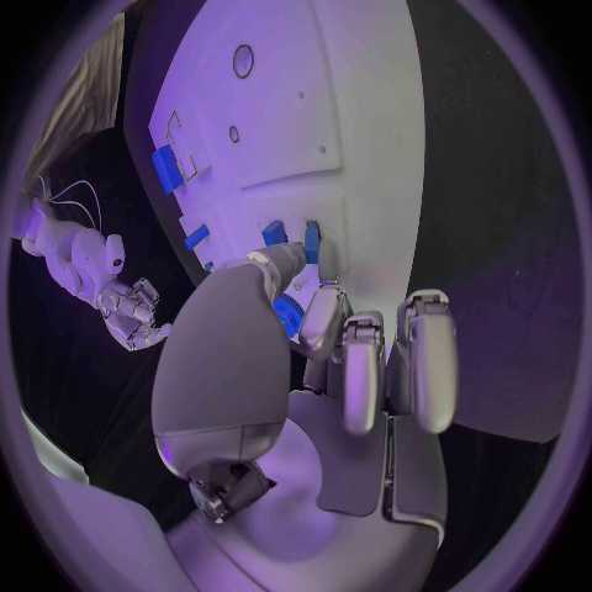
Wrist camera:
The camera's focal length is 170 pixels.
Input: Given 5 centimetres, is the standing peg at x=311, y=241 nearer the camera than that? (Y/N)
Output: N.
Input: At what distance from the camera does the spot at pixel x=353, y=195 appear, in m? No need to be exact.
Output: Roughly 0.10 metres.
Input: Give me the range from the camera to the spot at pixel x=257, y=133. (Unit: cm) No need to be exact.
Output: Roughly 10 centimetres.
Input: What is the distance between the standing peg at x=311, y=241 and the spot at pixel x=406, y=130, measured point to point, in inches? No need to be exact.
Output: Roughly 3 inches.
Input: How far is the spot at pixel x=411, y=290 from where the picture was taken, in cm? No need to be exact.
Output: Roughly 12 centimetres.
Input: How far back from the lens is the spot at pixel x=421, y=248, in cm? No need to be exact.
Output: Roughly 10 centimetres.
